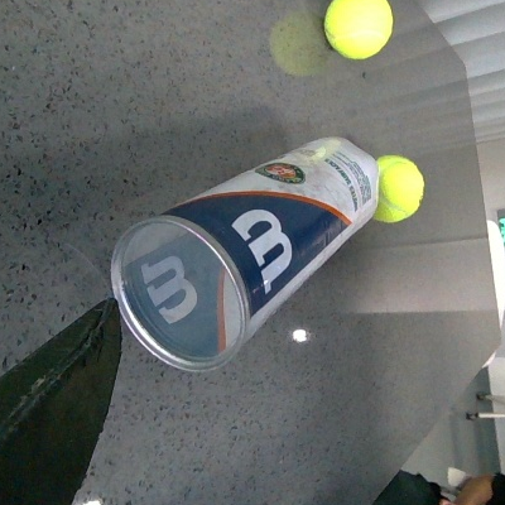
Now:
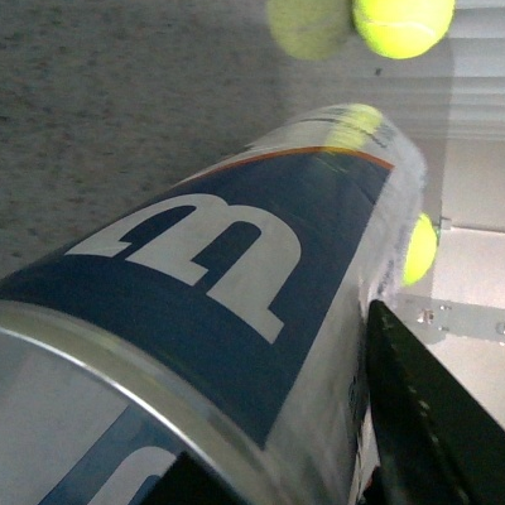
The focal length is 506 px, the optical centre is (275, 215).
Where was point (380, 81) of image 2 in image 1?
[369, 85]
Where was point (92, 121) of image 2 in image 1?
[172, 97]
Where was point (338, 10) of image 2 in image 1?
[316, 35]
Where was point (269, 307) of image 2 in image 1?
moved
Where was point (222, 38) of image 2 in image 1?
[231, 58]
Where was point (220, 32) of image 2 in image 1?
[228, 55]
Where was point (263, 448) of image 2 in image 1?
on the gripper
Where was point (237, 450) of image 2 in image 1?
on the gripper
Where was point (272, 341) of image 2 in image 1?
on the gripper
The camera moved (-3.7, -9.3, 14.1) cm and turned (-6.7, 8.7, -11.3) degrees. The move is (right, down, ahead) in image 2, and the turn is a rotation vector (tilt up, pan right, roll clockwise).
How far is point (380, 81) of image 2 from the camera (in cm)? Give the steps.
In image 1: (369, 85)
Lens distortion: small
Without the rotation = (369, 85) rotated by (6.7, -8.7, 11.3) degrees = (323, 37)
Shift in x = 323 - 380 = -57 px
Pixels from centre = 323 - 275 = 48 px
Depth = (focal length × move right - pixels from centre × move ahead) / shift = (506 × (-3.7) - 48 × 14.1) / (-57) = (-1872.2 - 676.8) / (-57) = -2549 / (-57) = 44.7 cm
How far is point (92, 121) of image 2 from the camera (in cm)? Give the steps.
In image 1: (172, 97)
Lens distortion: small
Without the rotation = (172, 97) rotated by (6.7, -8.7, 11.3) degrees = (117, -1)
Shift in y = -1 - 121 = -122 px
Pixels from centre = -1 - 215 = -216 px
Depth = (focal length × move down - pixels from centre × move ahead) / shift = (506 × (-9.3) - (-216) × 14.1) / (-122) = (-4705.8 - (-3045.6)) / (-122) = -1660.2 / (-122) = 13.6 cm
